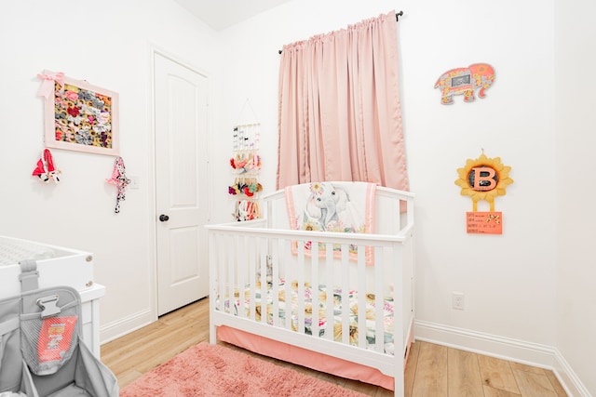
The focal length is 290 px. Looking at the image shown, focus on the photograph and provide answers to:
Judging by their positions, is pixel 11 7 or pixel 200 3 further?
pixel 200 3

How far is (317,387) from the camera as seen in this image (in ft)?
4.76

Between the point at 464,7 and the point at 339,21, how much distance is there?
33.4 inches

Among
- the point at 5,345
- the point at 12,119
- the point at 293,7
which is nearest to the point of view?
the point at 5,345

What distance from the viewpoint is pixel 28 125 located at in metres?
1.60

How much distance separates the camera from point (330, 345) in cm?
150

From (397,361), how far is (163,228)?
6.44 ft

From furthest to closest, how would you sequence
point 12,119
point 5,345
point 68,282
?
point 12,119 → point 68,282 → point 5,345

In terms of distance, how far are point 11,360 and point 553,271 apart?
2365 millimetres

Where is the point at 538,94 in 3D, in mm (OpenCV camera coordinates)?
(1399, -606, 1666)

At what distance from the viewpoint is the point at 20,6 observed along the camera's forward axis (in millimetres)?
1581

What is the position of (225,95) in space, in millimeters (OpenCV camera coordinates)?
(-713, -1021, 2832)

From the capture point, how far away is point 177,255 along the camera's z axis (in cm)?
250

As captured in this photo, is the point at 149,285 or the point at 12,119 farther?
the point at 149,285

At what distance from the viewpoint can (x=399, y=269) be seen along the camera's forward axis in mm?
1320

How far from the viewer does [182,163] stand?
100 inches

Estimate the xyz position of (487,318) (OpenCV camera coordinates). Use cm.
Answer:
(119, 75, 179)

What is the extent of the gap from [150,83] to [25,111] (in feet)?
2.84

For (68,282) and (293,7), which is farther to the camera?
(293,7)

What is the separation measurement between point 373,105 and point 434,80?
413 millimetres

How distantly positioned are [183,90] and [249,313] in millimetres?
1981

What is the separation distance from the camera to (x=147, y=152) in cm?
224

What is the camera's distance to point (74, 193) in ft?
5.92
